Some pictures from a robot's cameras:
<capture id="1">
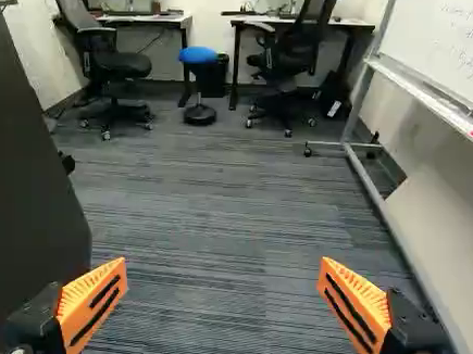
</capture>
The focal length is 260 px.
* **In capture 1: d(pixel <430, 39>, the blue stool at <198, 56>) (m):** 1.50
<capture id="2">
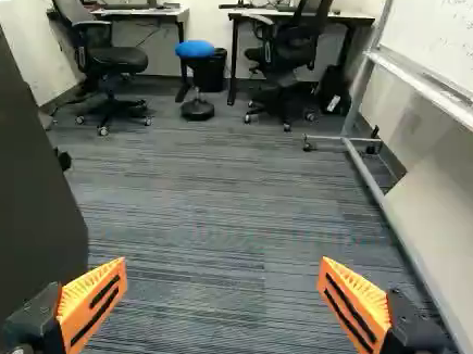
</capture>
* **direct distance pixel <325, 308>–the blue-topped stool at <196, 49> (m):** 2.01
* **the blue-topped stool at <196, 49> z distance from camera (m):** 2.14
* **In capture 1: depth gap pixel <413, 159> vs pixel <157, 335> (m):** 0.77
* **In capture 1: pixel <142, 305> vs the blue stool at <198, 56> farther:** blue stool at <198, 56>
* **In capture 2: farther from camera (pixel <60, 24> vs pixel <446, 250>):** pixel <60, 24>
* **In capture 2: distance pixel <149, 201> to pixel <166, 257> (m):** 0.44
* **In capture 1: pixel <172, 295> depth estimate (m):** 1.04
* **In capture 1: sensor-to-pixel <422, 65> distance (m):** 1.31
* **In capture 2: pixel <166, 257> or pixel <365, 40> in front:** pixel <166, 257>
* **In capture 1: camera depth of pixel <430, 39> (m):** 1.27
